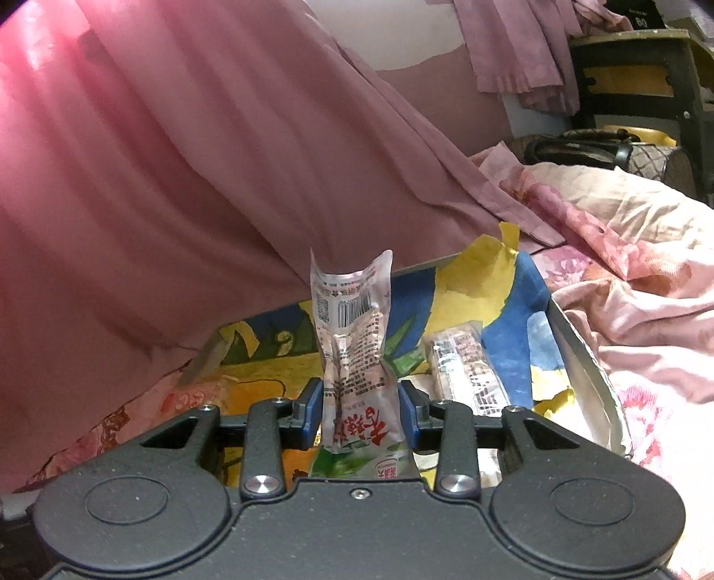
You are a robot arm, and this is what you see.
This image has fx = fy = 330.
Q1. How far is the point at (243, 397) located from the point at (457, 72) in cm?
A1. 64.7

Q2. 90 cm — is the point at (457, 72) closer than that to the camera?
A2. Yes.

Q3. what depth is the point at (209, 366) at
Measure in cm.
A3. 36.1

